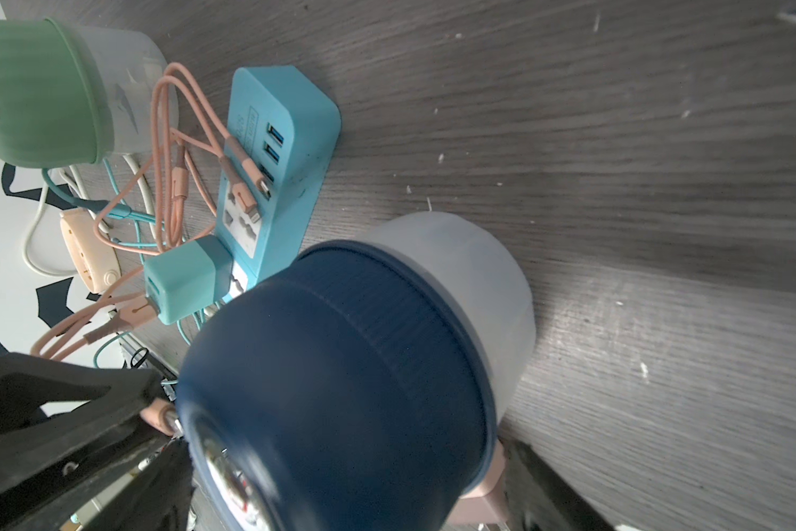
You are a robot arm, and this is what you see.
**How much do the fingers need to go left or right to get in line with the turquoise power strip at <283, 119>, in millimeters?**
38 millimeters left

**Check the distance from my fingertips to the teal adapter at <187, 274>. Answer in millimeters.**
163 millimeters

**How far is the turquoise power strip at <283, 119> from the tool's pointing line, up or down, in the wrist camera image, in millimeters?**
66 millimeters up

**Advance the TCP 300 millimeters along its approach direction: would it remain short of the turquoise power strip at <283, 119>? True or false?**
false

